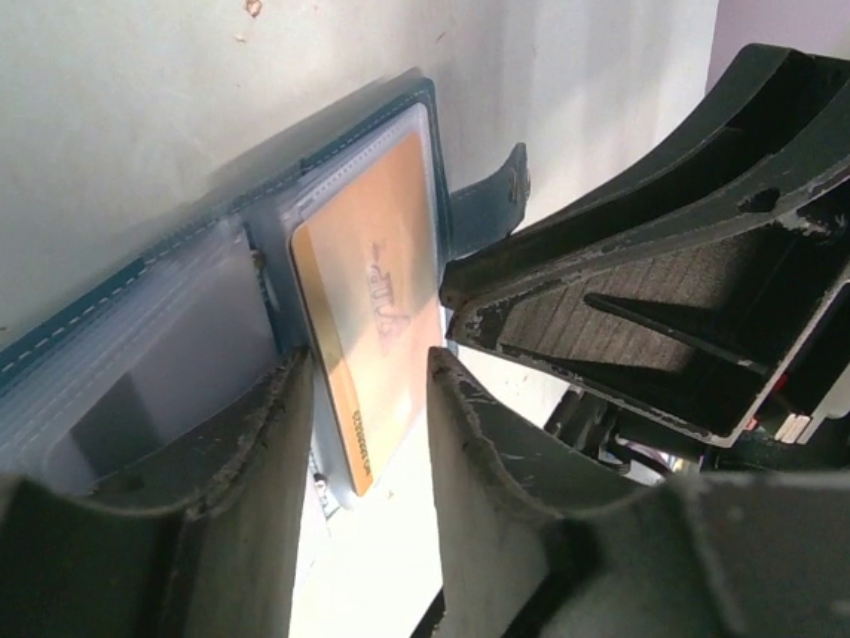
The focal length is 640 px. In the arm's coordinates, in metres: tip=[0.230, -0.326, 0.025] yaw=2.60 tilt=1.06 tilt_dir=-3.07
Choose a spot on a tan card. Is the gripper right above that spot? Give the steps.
Tan card: pixel (363, 244)
Where the gripper would land: (341, 352)
Offset right in the picture ≈ 0.010 m
Offset up in the picture ≈ 0.025 m
Picture right, in the arm's axes = (cos(yaw), sin(yaw)) = (cos(2.60), sin(2.60)) = (-0.857, 0.516)
Picture up, in the arm's axes = (-sin(yaw), cos(yaw)) = (-0.516, -0.857)
Move = offset right · picture right + offset up · picture up = 0.010 · (-0.857, 0.516) + 0.025 · (-0.516, -0.857) = (-0.021, -0.016) m
New position = tip + move = (0.230, -0.326) + (-0.021, -0.016) = (0.209, -0.342) m
Distance to move = √((-0.021)² + (-0.016)²) = 0.026 m
Lined up (within 0.02 m)? 0.026 ≥ 0.02, so no
